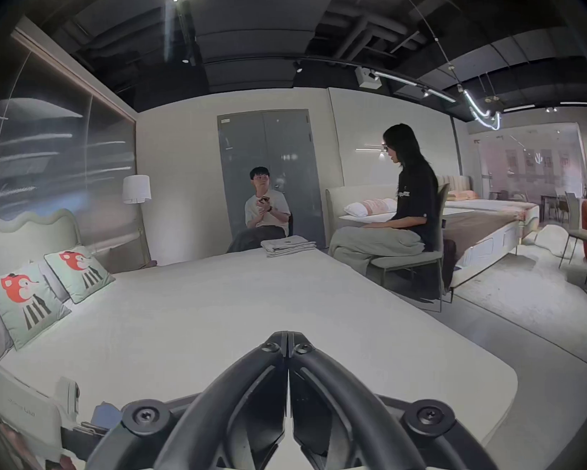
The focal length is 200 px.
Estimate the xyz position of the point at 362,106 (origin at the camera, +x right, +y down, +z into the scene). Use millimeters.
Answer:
(1257, -2373, 3132)

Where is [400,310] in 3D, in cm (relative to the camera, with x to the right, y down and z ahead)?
(28.2, 19.5, 45.9)

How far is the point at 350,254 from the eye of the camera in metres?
1.16

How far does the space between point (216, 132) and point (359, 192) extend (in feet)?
7.92

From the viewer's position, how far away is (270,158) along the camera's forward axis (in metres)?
2.94

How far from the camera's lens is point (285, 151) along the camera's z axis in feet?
9.75

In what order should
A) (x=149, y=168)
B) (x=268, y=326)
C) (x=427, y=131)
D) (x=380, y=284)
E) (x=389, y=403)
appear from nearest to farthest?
(x=389, y=403), (x=268, y=326), (x=380, y=284), (x=149, y=168), (x=427, y=131)

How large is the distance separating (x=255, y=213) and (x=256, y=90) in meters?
2.24

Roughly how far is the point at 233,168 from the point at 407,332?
2.96 meters

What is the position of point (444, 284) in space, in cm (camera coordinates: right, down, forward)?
(104.4, 32.4, 112.1)

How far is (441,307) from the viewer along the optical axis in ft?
3.69

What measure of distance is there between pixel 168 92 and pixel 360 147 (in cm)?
343.9

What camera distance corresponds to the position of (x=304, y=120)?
2.96 meters

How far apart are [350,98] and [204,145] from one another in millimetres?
2655

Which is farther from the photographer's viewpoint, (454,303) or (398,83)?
(398,83)

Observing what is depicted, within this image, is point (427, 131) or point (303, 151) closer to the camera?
point (303, 151)

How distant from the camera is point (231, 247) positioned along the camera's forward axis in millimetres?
1640

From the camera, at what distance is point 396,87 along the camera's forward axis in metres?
3.10

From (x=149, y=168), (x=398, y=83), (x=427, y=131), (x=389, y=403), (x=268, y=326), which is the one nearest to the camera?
(x=389, y=403)

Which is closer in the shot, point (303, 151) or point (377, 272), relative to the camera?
point (377, 272)

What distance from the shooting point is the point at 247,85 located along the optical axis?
2586 mm

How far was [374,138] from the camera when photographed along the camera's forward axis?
3.25m

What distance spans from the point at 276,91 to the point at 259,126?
0.71 metres
